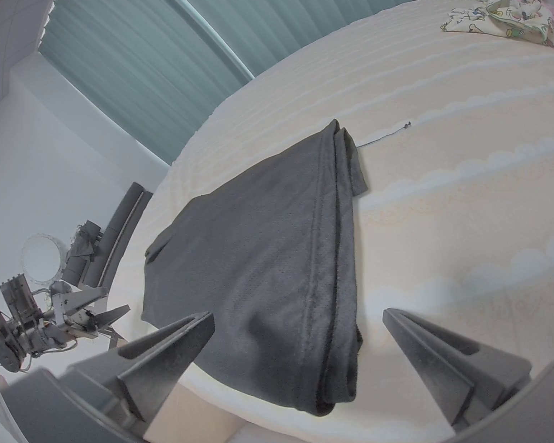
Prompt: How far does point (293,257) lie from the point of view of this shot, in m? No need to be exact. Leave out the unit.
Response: 0.11

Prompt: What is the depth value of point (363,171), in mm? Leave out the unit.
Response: 147

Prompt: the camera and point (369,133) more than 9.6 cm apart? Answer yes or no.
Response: Yes

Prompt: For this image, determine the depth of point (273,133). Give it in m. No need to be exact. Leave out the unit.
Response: 0.30

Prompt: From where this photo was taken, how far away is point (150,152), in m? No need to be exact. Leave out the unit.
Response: 1.99

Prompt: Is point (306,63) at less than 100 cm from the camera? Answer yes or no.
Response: Yes

